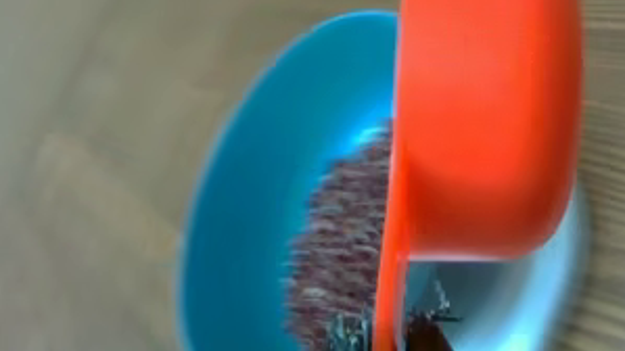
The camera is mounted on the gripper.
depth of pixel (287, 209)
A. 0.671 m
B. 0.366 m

B.

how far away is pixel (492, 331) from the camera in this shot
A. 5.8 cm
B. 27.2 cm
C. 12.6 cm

B.

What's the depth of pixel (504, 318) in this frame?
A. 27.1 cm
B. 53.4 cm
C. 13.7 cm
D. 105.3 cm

A.

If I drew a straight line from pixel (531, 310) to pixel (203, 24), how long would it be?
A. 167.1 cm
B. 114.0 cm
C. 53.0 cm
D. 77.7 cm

C.

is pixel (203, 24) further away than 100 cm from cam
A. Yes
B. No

B.

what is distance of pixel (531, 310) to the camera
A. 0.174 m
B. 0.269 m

B.

